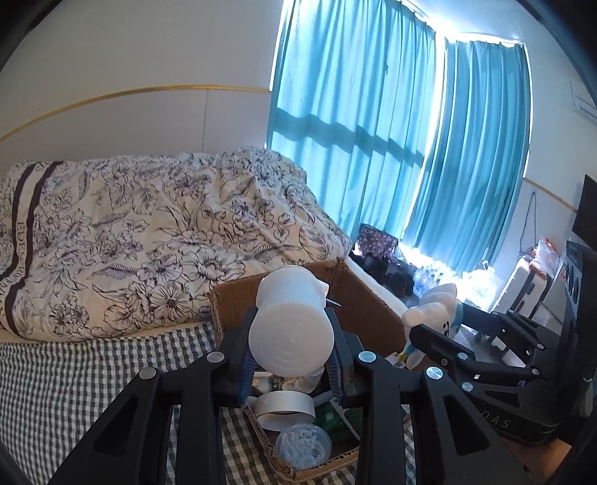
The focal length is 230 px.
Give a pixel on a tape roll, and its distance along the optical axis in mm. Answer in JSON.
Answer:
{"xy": [286, 410], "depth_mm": 227}

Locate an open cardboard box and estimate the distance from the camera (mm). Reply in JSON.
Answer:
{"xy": [239, 295], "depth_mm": 334}

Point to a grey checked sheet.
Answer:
(74, 381)

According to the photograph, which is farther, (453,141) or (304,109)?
(453,141)

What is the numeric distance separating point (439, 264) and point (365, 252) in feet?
2.177

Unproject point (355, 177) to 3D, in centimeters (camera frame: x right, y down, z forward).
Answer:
(48.1, -57.2, 155.7)

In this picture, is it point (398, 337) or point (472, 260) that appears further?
point (472, 260)

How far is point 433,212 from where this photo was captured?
1.847m

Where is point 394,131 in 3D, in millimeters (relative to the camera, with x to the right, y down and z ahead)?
(829, -974, 1475)

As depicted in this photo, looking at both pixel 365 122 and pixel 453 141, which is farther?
pixel 453 141

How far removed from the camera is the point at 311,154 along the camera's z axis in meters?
1.342

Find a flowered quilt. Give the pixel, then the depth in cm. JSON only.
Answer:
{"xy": [149, 231], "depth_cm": 50.3}

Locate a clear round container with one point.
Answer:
(304, 444)

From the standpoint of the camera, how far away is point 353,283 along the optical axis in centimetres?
36.3

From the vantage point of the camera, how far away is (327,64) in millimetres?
1027

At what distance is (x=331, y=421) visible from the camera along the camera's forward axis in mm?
257

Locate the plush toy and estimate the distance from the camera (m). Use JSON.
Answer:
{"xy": [435, 306], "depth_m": 0.149}

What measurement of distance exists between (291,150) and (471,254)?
1715 millimetres

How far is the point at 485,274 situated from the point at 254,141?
167.2 cm

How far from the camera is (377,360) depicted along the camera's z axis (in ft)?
0.244

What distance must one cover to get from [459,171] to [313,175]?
1.358 meters

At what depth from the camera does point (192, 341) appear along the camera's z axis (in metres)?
0.389

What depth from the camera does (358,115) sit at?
4.249 feet
